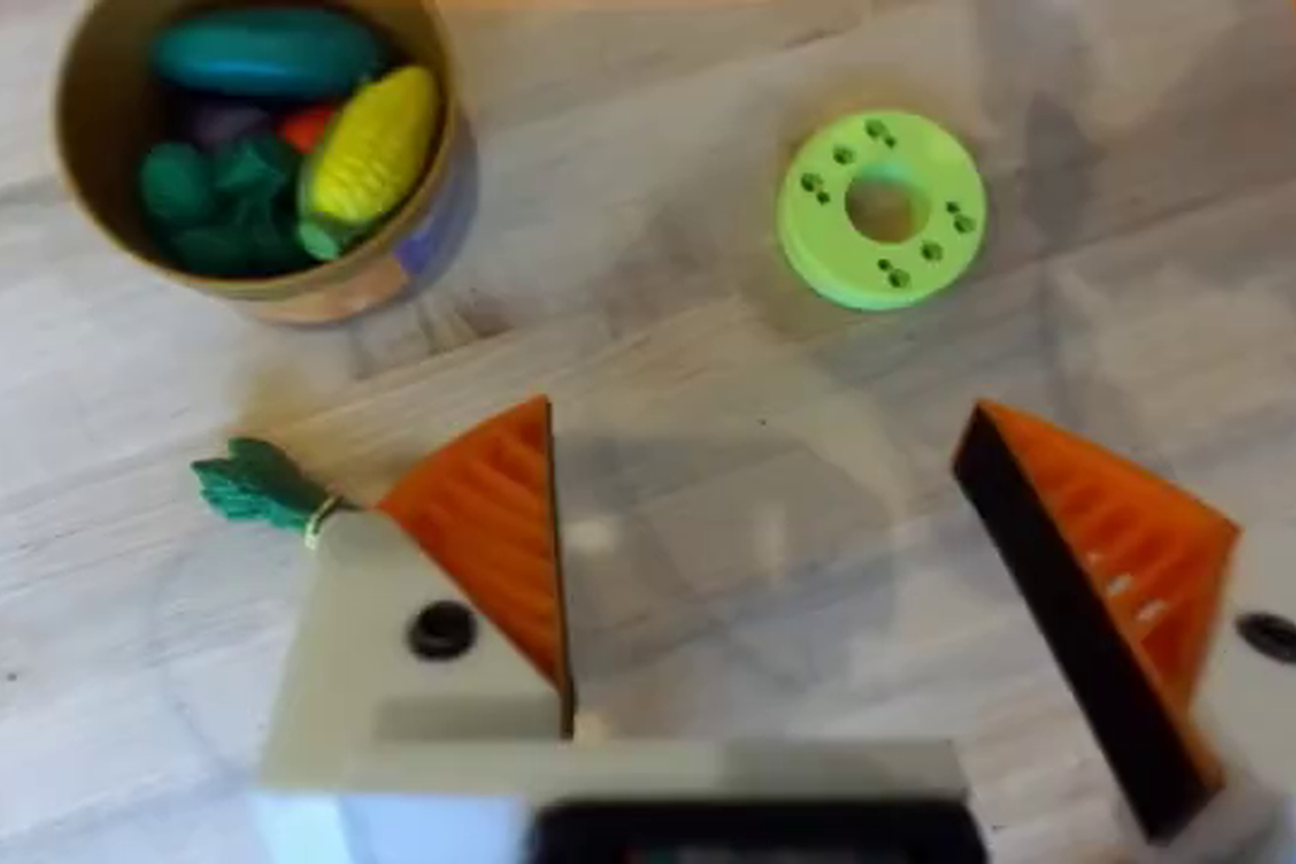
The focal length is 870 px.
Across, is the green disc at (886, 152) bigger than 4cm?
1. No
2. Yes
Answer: 2
